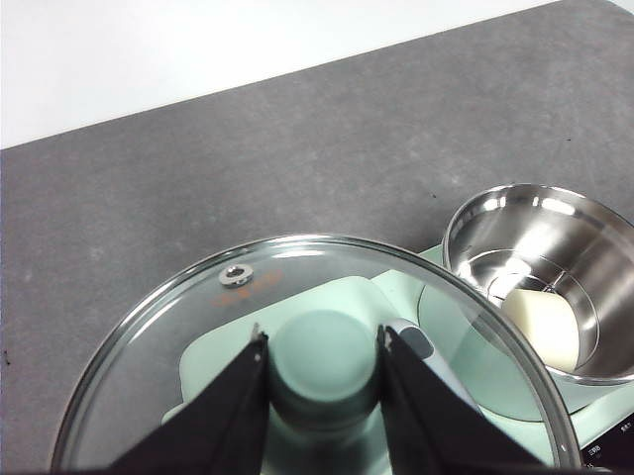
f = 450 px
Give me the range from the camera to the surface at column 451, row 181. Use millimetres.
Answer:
Close to 539 mm.
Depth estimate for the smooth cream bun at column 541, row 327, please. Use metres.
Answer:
It's about 0.305 m away.
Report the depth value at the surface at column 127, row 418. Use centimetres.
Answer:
Roughly 15.0 cm.
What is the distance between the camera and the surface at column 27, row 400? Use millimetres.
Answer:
Roughly 369 mm.
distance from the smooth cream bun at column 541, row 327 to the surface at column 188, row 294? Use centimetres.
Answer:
24.3 cm or so.
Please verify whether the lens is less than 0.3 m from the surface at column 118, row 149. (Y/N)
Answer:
N
